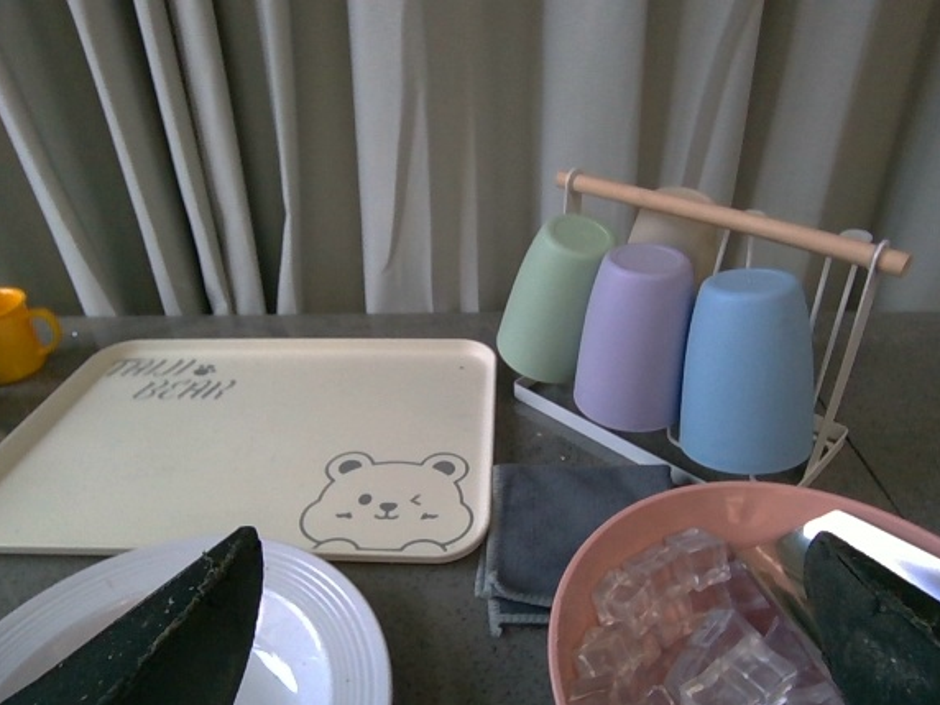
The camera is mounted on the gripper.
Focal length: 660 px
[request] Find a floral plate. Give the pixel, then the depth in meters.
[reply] I don't see a floral plate.
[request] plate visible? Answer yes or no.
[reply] yes
